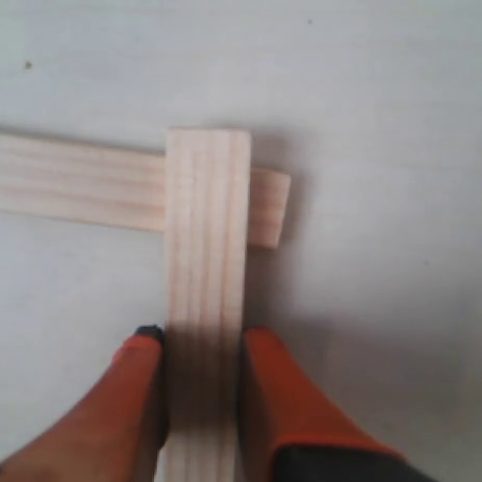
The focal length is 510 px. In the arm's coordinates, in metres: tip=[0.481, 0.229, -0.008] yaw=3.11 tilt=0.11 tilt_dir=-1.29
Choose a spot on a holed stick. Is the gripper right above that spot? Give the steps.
Holed stick: pixel (20, 171)
Spot straight below the gripper: (204, 363)
Error right in the image ≈ -0.041 m
Error up in the image ≈ 0.044 m
Image right, in the arm's axes = (cos(yaw), sin(yaw)) = (cos(3.11), sin(3.11)) = (-1.000, 0.032)
Image up, in the arm's axes = (-sin(yaw), cos(yaw)) = (-0.032, -1.000)
Move = error right * image right + error up * image up = -0.041 * (-1.000, 0.032) + 0.044 * (-0.032, -1.000) = (0.040, -0.045) m
New position = tip + move = (0.481, 0.229) + (0.040, -0.045) = (0.521, 0.184) m
Length of the move = sqrt(0.040^2 + (-0.045)^2) = 0.060 m
Lined up (within 0.02 m)? 0.060 >= 0.02, so no
